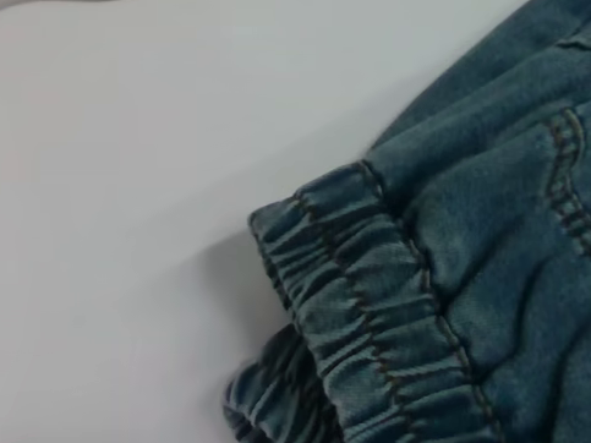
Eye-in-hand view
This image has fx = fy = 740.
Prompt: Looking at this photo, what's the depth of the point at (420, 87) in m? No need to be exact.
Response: 0.26

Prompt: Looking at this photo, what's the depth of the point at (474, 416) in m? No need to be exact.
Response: 0.19

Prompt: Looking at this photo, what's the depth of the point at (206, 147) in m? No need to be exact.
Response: 0.26

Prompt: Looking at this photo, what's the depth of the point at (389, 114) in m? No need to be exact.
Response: 0.26

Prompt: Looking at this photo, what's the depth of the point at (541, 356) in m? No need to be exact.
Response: 0.20

